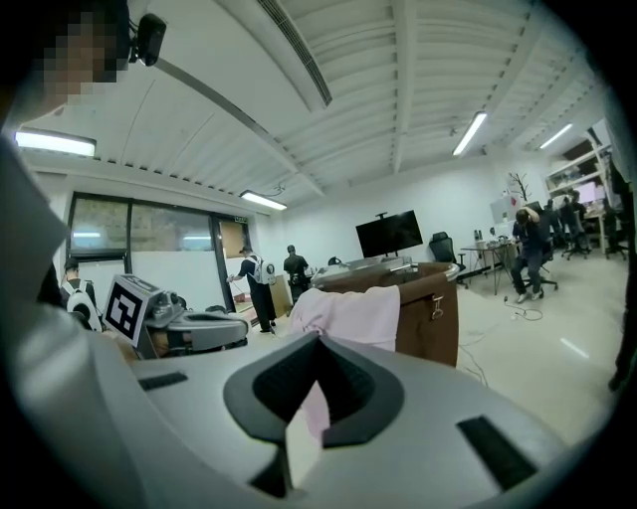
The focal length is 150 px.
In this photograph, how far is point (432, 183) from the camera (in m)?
2.79

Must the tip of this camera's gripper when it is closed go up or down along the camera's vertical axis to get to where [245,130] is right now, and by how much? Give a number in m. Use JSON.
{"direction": "up", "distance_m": 1.516}

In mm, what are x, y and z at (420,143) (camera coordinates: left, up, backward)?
(-2056, 2205, -2240)

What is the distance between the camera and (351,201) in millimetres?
3513

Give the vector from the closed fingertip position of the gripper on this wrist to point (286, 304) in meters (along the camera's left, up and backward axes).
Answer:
(0.804, -1.272, -3.672)

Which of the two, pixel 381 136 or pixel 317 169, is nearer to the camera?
pixel 381 136

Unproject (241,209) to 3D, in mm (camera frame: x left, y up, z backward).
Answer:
(1843, 1095, -3355)

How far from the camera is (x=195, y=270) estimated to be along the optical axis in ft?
8.31

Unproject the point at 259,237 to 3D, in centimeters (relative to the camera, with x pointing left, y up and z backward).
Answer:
(148.4, 43.8, -370.1)

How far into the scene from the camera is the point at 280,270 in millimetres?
4071

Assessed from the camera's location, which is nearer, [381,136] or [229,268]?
[381,136]

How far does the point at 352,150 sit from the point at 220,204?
290.9 cm

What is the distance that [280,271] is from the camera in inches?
159.68

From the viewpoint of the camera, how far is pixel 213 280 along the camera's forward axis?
2.83 m

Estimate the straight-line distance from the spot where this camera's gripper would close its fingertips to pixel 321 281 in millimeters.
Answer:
486

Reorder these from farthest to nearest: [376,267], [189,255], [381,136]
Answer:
[189,255] → [381,136] → [376,267]

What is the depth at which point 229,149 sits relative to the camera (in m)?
1.71

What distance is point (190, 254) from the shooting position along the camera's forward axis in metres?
2.49

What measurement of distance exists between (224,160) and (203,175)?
527mm

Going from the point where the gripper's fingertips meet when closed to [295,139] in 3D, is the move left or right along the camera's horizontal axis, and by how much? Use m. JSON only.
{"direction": "left", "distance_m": 0.318}

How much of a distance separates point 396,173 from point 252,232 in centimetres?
388.7

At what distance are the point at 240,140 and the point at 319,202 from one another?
2.45m

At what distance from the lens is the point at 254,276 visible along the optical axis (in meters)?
2.36

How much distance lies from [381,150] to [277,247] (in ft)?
11.43

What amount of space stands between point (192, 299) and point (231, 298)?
0.81m

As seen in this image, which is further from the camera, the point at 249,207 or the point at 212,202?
the point at 249,207

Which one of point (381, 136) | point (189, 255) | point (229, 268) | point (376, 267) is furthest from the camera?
point (229, 268)
